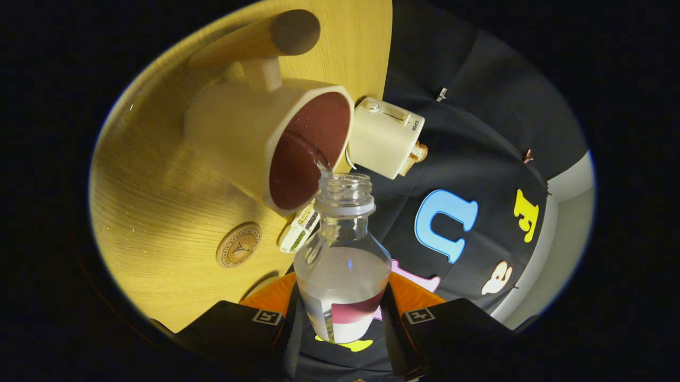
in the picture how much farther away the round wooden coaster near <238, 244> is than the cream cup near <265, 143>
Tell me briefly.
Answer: by 16 centimeters
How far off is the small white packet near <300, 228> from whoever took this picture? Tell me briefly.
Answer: About 38 centimeters.
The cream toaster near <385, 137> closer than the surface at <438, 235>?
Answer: Yes
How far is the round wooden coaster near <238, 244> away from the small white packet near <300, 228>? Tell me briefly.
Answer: Somewhere around 17 centimeters.
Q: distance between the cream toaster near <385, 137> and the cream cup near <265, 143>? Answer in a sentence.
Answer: It comes to 33 centimeters.
